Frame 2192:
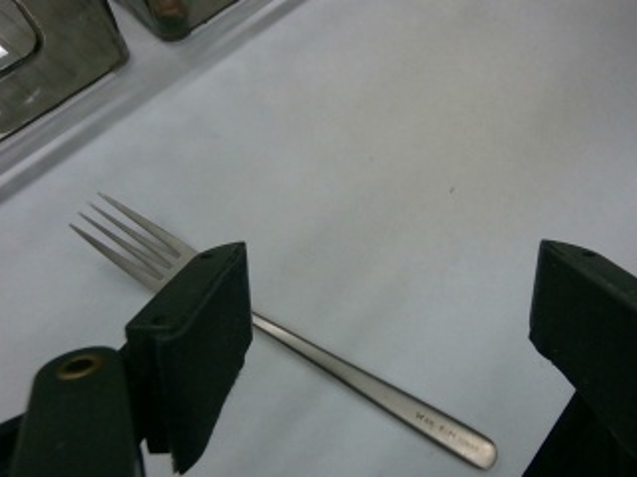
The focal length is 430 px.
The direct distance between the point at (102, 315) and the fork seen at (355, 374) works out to 10.7 centimeters.
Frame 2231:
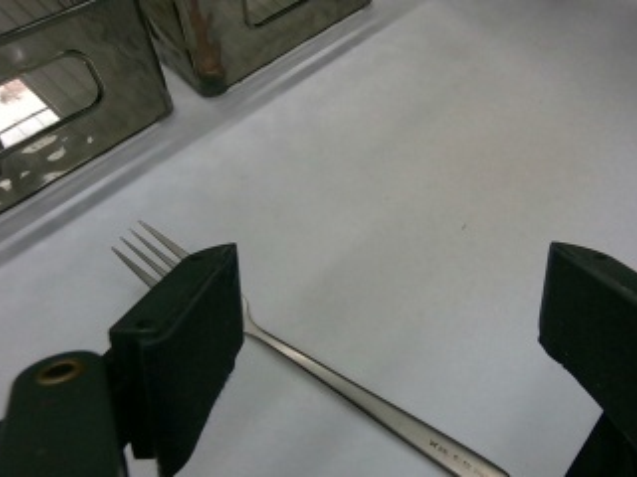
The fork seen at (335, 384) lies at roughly 18.5 centimeters from the camera.
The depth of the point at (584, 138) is 25.7 centimeters.
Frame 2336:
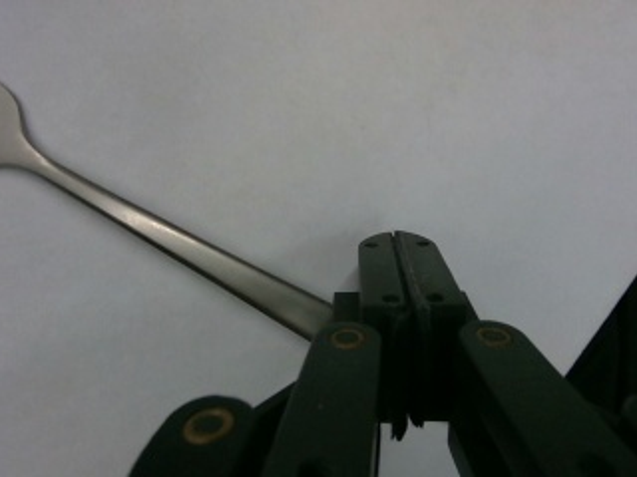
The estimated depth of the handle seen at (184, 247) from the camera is 10.6 centimeters.
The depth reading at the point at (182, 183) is 10.7 centimeters.
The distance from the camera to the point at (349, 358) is 6.2 centimeters.
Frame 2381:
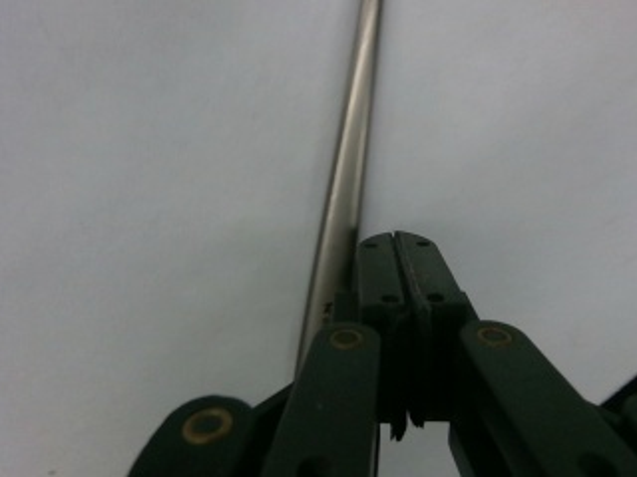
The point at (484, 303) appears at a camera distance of 11.9 centimeters.
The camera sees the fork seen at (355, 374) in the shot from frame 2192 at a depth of 17.9 centimeters.
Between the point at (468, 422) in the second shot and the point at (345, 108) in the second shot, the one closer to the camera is the point at (468, 422) in the second shot.
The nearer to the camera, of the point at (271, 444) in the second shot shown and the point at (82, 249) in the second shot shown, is the point at (271, 444) in the second shot shown.
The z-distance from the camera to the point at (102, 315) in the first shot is 18.5 centimeters.
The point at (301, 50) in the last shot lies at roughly 10.8 centimeters from the camera.
